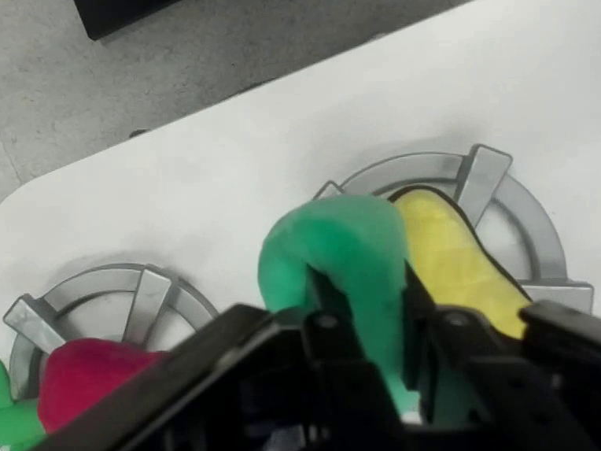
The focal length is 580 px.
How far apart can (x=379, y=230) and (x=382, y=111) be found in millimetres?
144

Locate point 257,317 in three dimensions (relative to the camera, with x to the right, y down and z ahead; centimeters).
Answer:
(-0.9, 2.0, 12.6)

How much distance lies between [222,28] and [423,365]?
65.3 centimetres

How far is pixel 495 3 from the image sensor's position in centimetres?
28.9

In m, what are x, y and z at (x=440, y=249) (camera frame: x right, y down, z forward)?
(0.053, 0.009, 0.223)

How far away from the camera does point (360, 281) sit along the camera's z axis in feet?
0.50

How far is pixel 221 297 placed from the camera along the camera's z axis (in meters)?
0.30

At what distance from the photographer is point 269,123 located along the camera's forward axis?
0.972ft

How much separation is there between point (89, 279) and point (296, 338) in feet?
0.67

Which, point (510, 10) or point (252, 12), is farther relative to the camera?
point (252, 12)

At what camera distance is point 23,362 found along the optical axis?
30.6 cm

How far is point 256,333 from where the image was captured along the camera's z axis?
118 mm

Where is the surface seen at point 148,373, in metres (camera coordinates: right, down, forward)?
(-0.029, 0.028, 0.106)

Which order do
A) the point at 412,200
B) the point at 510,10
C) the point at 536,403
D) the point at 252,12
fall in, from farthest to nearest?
the point at 252,12 → the point at 510,10 → the point at 412,200 → the point at 536,403

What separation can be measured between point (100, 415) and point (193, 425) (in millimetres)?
16

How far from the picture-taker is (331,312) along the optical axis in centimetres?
13.2

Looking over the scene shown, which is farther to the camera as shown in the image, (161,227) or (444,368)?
(161,227)

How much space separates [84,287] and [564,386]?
247mm

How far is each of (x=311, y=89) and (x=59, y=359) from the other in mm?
179

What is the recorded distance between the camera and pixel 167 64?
0.71 metres

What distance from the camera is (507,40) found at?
289 millimetres

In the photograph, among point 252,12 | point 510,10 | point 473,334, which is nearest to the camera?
point 473,334
